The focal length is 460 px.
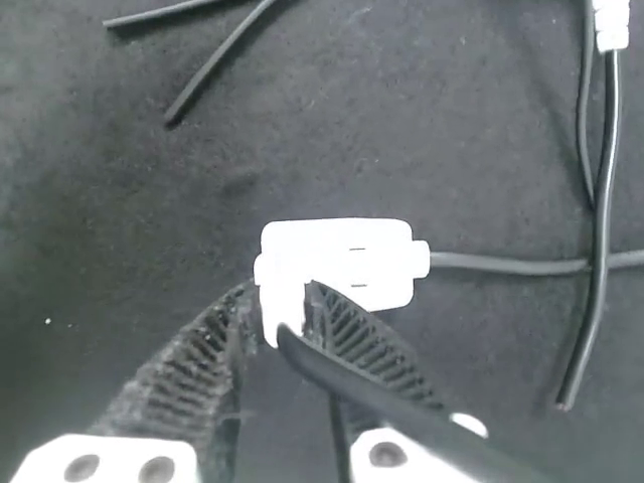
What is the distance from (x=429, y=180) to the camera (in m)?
0.167

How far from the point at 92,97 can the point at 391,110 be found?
102 millimetres

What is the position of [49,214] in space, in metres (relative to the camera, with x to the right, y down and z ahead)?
(-0.088, -0.007, 0.153)

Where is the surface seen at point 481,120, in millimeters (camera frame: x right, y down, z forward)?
(60, -42, 168)

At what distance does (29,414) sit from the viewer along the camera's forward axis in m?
0.155

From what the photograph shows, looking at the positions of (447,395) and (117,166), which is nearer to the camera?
(447,395)

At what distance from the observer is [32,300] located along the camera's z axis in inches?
6.05

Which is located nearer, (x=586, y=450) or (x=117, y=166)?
(x=117, y=166)

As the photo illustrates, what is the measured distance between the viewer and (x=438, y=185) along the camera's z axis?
0.548 ft

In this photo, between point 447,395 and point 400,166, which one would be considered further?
point 400,166

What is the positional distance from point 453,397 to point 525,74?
132 mm

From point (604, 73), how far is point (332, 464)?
177 mm

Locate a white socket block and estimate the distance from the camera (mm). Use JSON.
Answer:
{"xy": [342, 262], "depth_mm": 137}

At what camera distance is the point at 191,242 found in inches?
6.24

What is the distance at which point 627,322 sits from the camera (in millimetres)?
179

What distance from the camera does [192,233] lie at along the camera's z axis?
158mm

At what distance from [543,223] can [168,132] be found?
0.140 metres

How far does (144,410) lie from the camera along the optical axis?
84mm
